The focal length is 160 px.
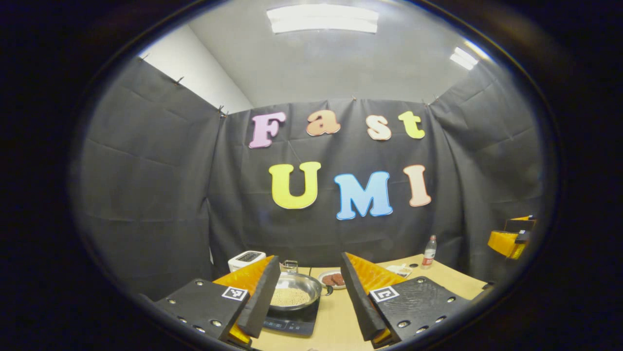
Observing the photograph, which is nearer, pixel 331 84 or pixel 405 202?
pixel 405 202

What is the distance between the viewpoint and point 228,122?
1241 millimetres

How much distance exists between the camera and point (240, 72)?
1667 millimetres

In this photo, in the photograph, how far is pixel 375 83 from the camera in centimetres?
182.8

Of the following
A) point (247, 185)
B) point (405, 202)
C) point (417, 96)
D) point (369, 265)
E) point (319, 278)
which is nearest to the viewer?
point (369, 265)

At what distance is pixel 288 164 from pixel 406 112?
1.105 meters

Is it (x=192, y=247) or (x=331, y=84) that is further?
(x=331, y=84)

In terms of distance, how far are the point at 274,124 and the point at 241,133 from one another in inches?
11.89

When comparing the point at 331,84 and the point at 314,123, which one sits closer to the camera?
the point at 314,123

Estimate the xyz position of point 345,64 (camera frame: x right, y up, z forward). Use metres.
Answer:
(0.466, 1.844, 1.579)

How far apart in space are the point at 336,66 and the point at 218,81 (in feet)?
5.517

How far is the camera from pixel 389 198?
93.6 cm

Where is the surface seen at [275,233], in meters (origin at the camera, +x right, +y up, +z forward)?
(-0.244, -0.406, 0.962)

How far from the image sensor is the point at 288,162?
3.477 ft

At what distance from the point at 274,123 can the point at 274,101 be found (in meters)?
1.672

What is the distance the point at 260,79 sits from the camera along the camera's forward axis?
1.874 m

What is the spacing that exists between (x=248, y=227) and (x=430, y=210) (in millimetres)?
1306

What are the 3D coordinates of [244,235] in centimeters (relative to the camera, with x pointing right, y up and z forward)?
(-48.0, -44.3, 96.7)

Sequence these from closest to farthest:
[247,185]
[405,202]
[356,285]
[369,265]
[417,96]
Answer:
1. [356,285]
2. [369,265]
3. [405,202]
4. [247,185]
5. [417,96]

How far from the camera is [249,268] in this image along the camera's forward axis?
10.4 cm

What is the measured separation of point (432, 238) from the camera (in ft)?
1.975

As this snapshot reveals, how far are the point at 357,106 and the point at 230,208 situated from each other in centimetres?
134.8

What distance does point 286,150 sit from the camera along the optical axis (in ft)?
3.559
